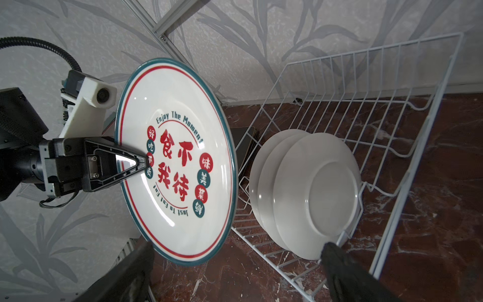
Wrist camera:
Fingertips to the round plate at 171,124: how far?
5.5 inches
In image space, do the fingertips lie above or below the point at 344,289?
above
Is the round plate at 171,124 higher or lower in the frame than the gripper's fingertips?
higher
